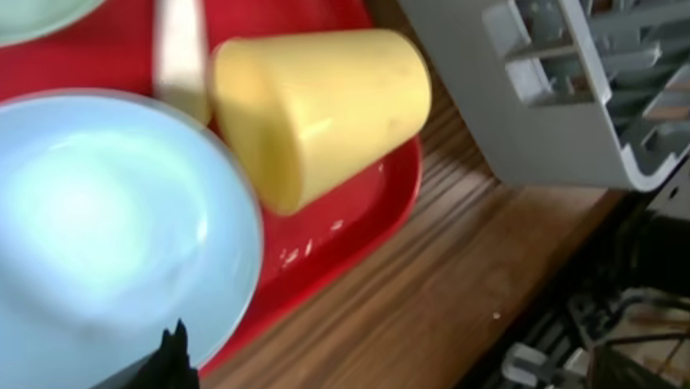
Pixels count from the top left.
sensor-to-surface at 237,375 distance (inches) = 10.0
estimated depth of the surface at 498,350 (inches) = 13.3
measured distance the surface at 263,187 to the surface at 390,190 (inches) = 3.6
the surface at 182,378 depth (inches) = 3.7
